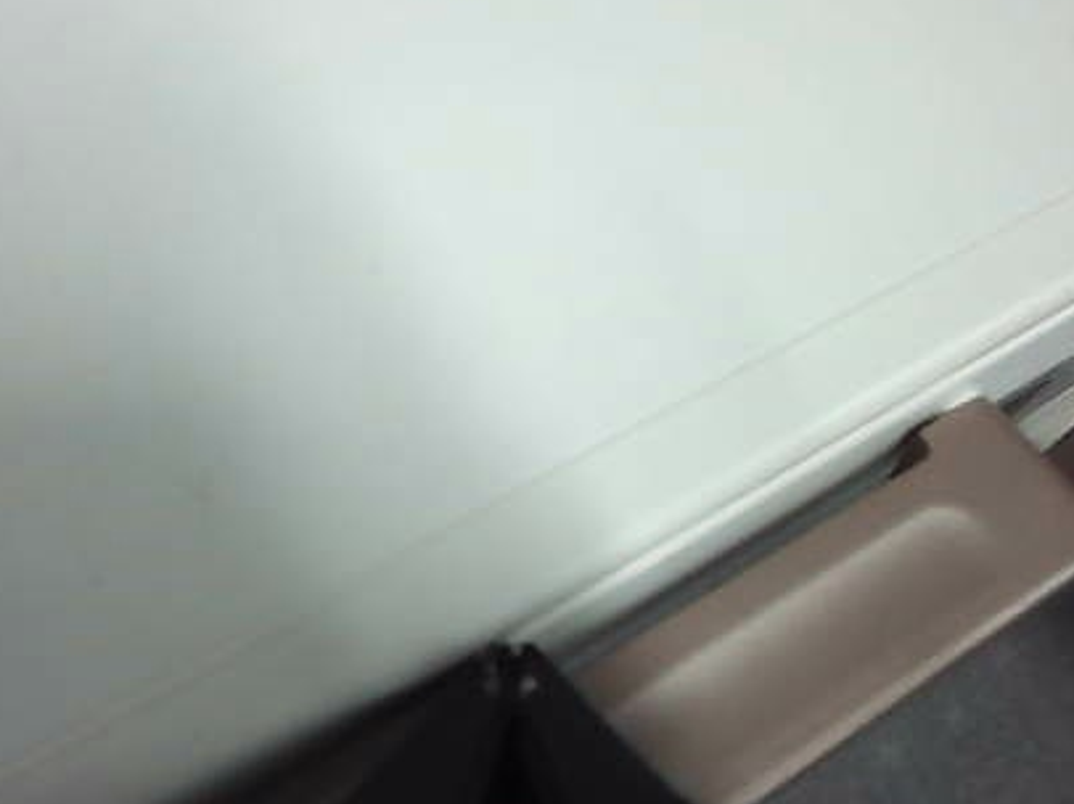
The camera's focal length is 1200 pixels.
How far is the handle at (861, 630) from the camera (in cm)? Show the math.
Actual size ≈ 2.3 cm
Edge pixels: (797, 540), (906, 693)
Size in the image = sqrt((906 - 797)^2 + (693 - 540)^2) = 188 px
Depth = focal length * actual size / size in the image = 1200 * 2.3 / 188 = 14.7 cm
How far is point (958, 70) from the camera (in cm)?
17.6
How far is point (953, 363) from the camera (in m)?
0.157
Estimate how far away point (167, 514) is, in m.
0.134
